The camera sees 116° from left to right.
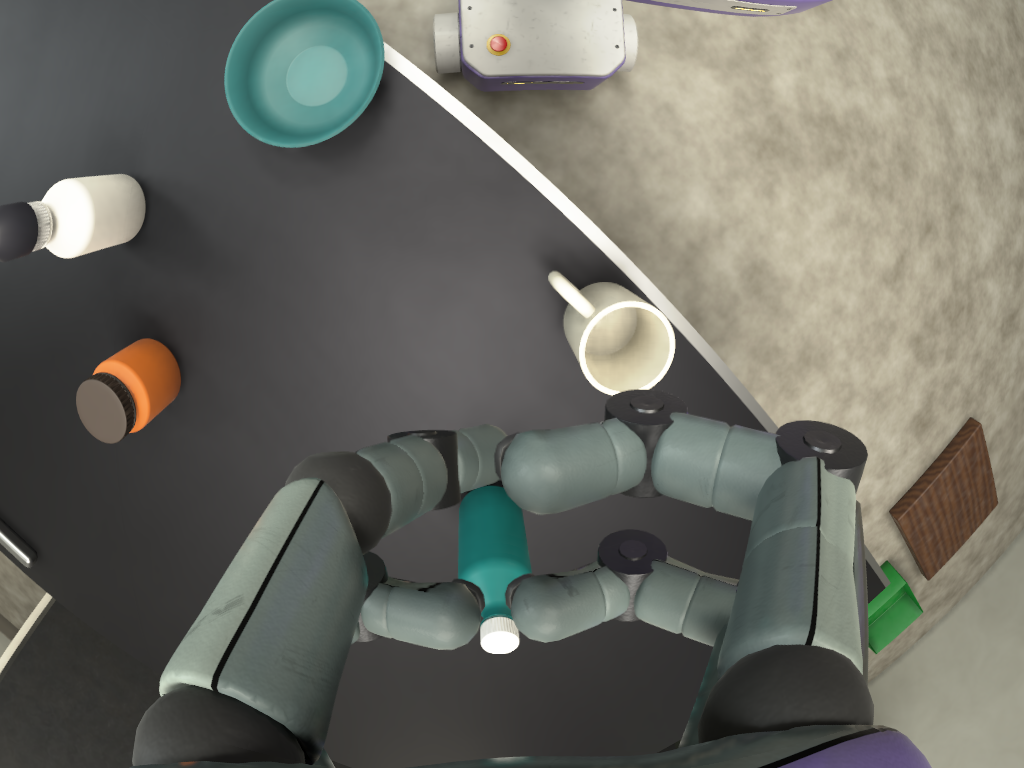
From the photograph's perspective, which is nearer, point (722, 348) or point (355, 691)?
point (355, 691)

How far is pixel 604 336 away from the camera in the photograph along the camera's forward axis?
0.453m

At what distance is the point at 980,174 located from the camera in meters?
1.211

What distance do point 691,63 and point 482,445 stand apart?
136.9cm

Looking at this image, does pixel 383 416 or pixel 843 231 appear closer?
pixel 383 416

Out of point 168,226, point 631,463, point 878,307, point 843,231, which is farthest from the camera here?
point 878,307

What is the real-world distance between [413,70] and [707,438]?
39.8 cm

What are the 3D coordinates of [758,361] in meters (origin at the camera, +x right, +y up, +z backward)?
(0.755, 0.069, -1.429)

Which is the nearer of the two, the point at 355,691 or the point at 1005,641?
the point at 355,691

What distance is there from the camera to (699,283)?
4.335 feet

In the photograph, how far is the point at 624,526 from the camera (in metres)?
0.549

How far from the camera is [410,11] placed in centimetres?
99.2

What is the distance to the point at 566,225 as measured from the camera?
417 mm

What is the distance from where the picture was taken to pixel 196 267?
0.400 metres

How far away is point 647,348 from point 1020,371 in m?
2.622

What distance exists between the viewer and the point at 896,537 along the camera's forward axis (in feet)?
6.084

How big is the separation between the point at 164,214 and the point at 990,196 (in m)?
2.416

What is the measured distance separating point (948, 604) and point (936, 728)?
0.842 metres

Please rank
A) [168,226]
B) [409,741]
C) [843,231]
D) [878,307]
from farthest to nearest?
1. [878,307]
2. [843,231]
3. [409,741]
4. [168,226]

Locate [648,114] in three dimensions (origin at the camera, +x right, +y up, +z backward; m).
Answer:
(0.348, 0.687, -1.136)

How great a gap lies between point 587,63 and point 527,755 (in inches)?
52.51

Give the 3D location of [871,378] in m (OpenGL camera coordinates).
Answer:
(1.281, 0.020, -1.493)

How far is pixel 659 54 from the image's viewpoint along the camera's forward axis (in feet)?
3.518
